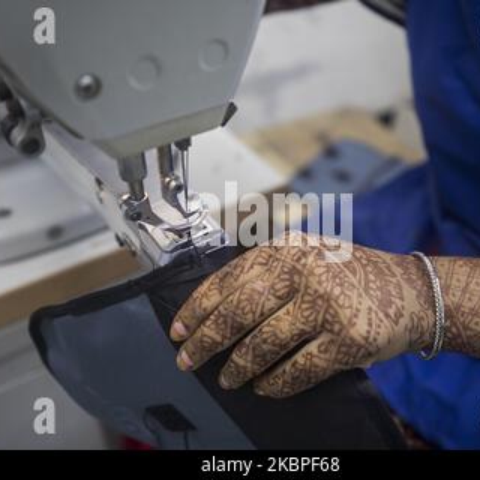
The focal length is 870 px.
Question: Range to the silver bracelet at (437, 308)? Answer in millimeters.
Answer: 535

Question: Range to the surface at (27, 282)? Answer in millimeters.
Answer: 597

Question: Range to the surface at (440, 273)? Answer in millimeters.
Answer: 548

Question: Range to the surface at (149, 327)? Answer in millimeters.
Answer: 520

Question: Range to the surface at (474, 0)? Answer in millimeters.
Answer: 615

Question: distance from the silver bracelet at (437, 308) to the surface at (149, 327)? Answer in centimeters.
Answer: 17.5

